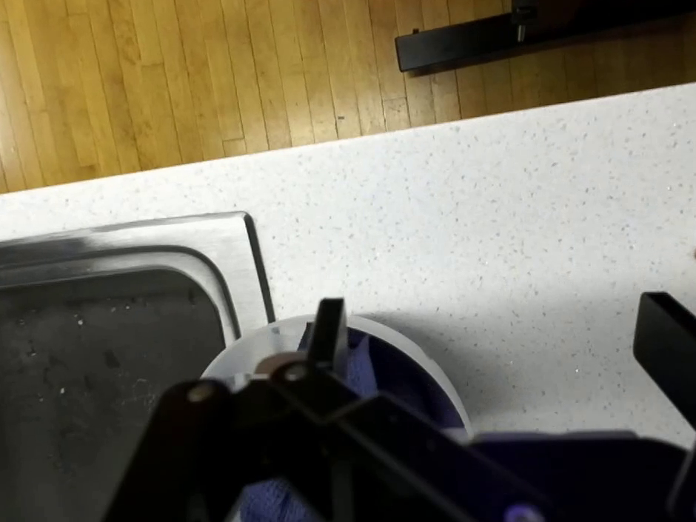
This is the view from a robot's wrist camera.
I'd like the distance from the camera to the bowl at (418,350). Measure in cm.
Close to 35.1 cm.

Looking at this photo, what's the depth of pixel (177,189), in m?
I'd estimate 0.445 m.

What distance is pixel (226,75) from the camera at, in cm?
The depth is 132.2 cm.

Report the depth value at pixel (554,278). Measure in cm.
Somewhere near 38.0 cm.

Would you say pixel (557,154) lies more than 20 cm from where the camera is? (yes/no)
yes

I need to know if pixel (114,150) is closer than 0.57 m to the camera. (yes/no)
no

